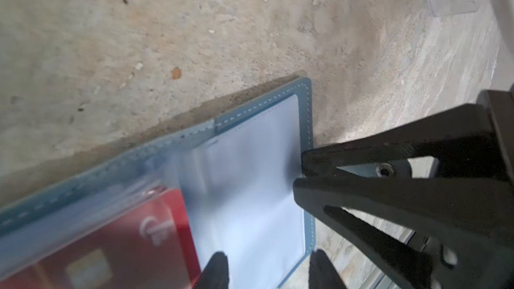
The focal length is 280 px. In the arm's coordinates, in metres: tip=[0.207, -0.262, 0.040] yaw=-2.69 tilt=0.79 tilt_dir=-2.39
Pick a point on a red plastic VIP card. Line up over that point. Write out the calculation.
Red plastic VIP card: at (110, 288)
Spot straight below the gripper: (216, 226)
Error right in the picture ≈ -0.041 m
Error up in the picture ≈ 0.005 m (measured parallel to the ground, though from here the point appears below the landing spot)
Picture right, in the arm's axes = (cos(yaw), sin(yaw)) = (cos(-2.69), sin(-2.69)) = (-0.900, -0.436)
Picture up, in the arm's axes = (-sin(yaw), cos(yaw)) = (0.436, -0.900)
Move = error right * picture right + error up * picture up = -0.041 * (-0.900, -0.436) + 0.005 * (0.436, -0.900) = (0.039, 0.013) m
Target = tip + move = (0.207, -0.262) + (0.039, 0.013) = (0.246, -0.249) m
Distance to move = sqrt(0.039^2 + 0.013^2) = 0.041 m
Lined up to begin with (within 0.02 m)? 0.041 >= 0.02, so no
